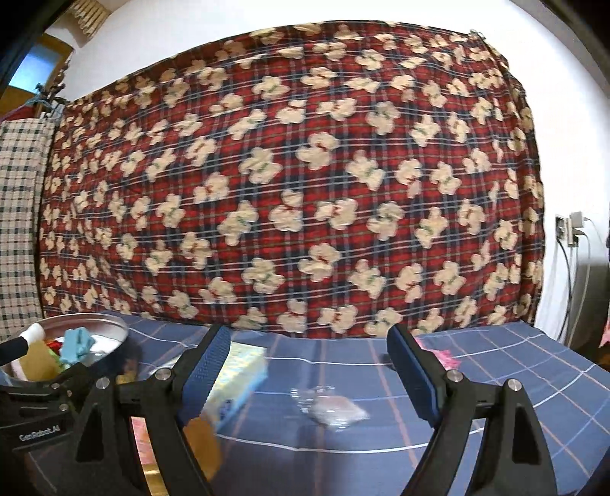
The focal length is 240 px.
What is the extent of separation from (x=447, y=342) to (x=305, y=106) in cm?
56.0

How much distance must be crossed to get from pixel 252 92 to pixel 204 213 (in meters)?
0.292

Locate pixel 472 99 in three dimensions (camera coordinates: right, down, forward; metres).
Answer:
(0.425, -0.424, 0.378)

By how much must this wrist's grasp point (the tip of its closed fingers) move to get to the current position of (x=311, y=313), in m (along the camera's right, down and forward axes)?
(0.007, 0.064, 0.334)

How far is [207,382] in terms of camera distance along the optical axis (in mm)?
82

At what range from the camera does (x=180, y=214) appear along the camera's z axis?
1.379 ft

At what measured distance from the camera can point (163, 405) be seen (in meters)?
0.054

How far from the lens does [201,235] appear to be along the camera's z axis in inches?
16.92

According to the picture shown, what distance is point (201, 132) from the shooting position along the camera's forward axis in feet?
1.370

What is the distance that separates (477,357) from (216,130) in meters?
0.685

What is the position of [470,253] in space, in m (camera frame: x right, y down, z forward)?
(0.355, -0.022, 0.424)

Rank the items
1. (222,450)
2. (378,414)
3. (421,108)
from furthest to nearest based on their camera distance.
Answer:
1. (421,108)
2. (378,414)
3. (222,450)

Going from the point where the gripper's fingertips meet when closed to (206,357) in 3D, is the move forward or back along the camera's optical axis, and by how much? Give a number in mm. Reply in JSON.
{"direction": "back", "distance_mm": 43}

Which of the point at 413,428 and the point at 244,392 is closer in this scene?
the point at 413,428

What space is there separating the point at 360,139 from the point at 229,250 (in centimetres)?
33.1

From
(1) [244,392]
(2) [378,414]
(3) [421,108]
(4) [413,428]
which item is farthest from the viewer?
(3) [421,108]

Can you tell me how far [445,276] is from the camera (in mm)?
438

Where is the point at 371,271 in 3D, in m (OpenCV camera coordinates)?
(0.125, 0.016, 0.448)

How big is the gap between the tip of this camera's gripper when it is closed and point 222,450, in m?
0.173

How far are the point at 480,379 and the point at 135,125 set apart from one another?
0.939m

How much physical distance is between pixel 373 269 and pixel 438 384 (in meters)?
0.392

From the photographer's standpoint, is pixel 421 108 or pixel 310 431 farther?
pixel 421 108

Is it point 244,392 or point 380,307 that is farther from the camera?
point 380,307

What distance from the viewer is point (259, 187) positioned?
16.26 inches

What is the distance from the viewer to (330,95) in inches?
15.52

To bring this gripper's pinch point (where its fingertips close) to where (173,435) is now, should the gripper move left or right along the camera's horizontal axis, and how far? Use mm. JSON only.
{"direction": "left", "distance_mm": 38}

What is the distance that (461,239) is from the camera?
42.5 cm
